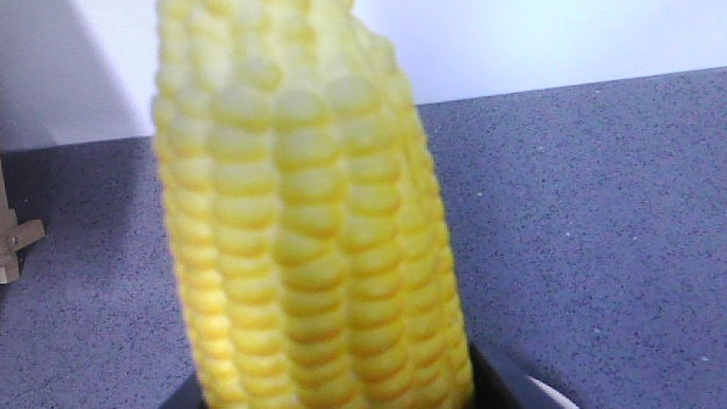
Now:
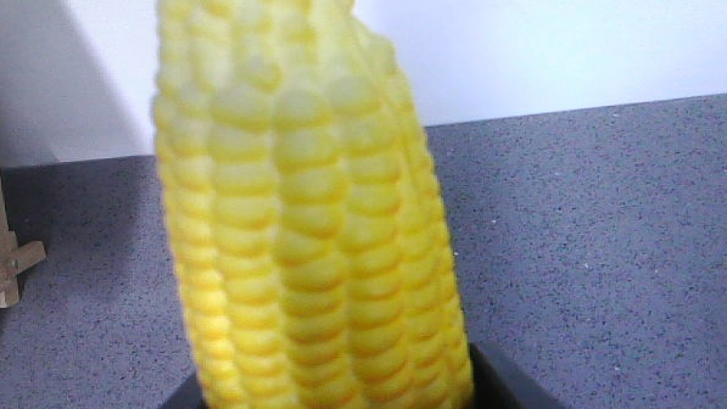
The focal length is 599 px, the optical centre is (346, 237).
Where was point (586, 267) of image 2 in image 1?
[568, 235]
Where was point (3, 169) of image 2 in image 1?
[2, 151]
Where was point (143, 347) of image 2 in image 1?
[140, 319]
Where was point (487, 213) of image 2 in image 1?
[473, 186]
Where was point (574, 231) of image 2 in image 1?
[556, 202]
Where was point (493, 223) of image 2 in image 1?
[479, 195]
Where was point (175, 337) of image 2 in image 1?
[172, 309]
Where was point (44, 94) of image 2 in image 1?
[42, 76]
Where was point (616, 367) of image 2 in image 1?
[596, 328]
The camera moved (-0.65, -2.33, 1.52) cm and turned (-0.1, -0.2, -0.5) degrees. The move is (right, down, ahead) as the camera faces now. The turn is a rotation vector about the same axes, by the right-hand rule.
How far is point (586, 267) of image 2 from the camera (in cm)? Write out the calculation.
In image 1: (568, 235)
Lens distortion: small
Corrected for the turn = (568, 235) rotated by (0.1, 0.2, 0.5) degrees = (570, 236)
Shift in y = 236 − 267 = -31 px
Pixels from centre = 236 − 237 = -1 px
Depth = (focal length × move down − pixels from centre × move ahead) ÷ shift = (599 × (-2.33) − (-1) × 1.52) ÷ (-31) = (-1395.67 − (-1.52)) ÷ (-31) = -1394.15 ÷ (-31) = 45.0 cm
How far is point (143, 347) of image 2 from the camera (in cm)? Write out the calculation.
In image 1: (140, 319)
Lens distortion: small
Corrected for the turn = (140, 319) rotated by (0.1, 0.2, 0.5) degrees = (142, 316)
Shift in y = 316 − 347 = -31 px
Pixels from centre = 316 − 237 = 79 px
Depth = (focal length × move down − pixels from centre × move ahead) ÷ shift = (599 × (-2.33) − 79 × 1.52) ÷ (-31) = (-1395.67 − 120.08) ÷ (-31) = -1515.75 ÷ (-31) = 48.9 cm
